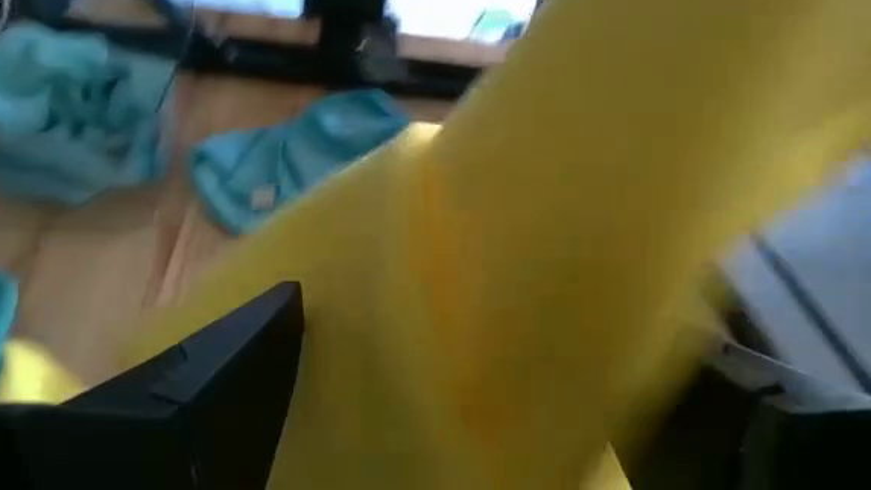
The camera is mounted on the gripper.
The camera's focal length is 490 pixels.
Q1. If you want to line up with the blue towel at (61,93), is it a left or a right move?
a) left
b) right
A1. a

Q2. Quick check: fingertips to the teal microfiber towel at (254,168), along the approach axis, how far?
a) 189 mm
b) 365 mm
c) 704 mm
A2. b

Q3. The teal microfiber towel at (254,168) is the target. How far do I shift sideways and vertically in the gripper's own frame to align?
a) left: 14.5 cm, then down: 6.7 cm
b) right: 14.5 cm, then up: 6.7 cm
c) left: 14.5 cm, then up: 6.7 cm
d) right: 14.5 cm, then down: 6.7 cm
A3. a

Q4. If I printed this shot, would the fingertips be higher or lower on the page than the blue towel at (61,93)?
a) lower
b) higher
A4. a

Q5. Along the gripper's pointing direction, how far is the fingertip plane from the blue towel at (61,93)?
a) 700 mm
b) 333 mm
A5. b

